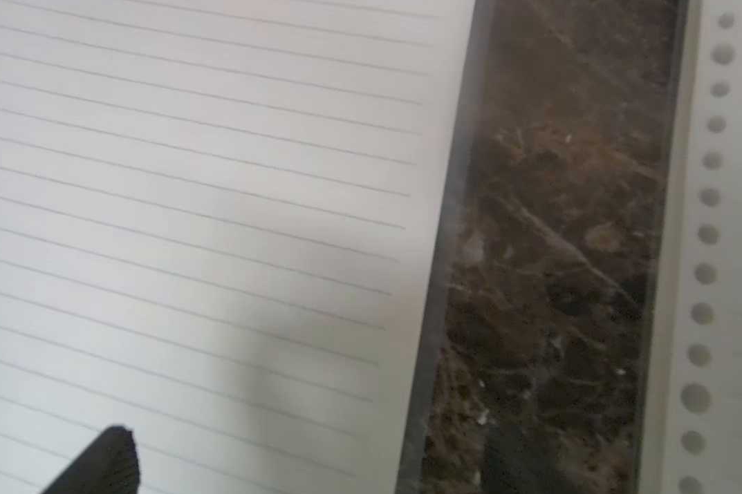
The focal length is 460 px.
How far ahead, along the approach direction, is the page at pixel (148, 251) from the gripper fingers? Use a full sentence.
The gripper's remaining advance to be level with the page at pixel (148, 251) is 55 millimetres.
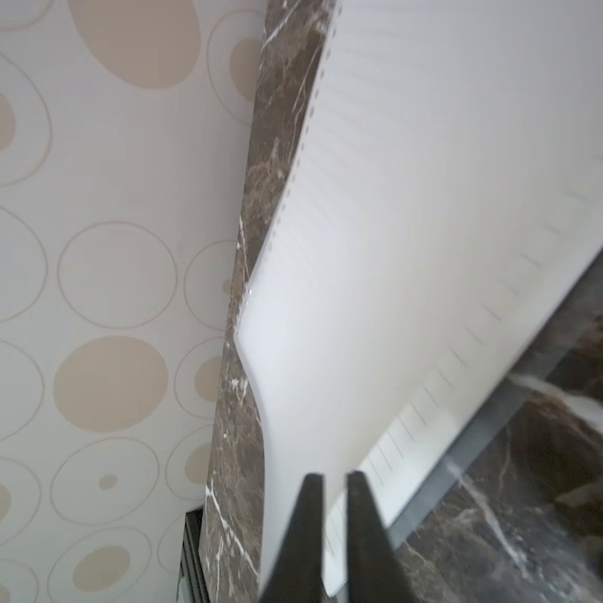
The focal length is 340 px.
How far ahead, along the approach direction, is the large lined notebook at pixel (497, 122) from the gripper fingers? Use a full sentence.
The gripper's remaining advance to be level with the large lined notebook at pixel (497, 122) is 61 millimetres.
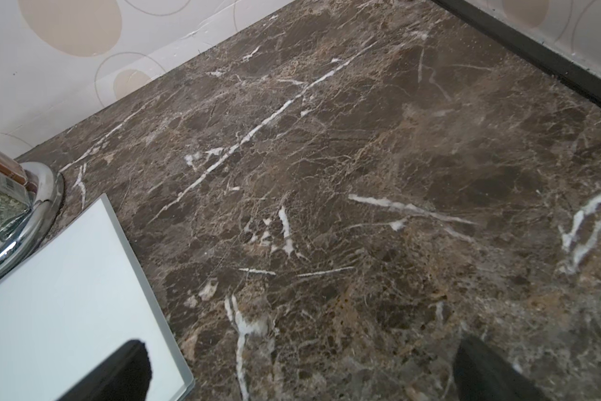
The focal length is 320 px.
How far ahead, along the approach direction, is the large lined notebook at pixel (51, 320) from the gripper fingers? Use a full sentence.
The gripper's remaining advance to be level with the large lined notebook at pixel (51, 320) is 117 millimetres.
